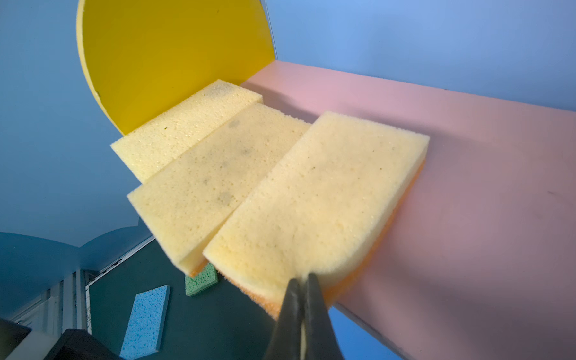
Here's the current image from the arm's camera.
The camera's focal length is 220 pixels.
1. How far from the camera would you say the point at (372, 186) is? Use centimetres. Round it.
12 centimetres
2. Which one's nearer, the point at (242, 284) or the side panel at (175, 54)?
the point at (242, 284)
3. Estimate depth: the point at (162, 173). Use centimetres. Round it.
16 centimetres
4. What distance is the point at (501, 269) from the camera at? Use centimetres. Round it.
10 centimetres
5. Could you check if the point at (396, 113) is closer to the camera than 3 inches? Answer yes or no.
no
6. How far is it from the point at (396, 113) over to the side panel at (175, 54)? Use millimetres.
204 millimetres
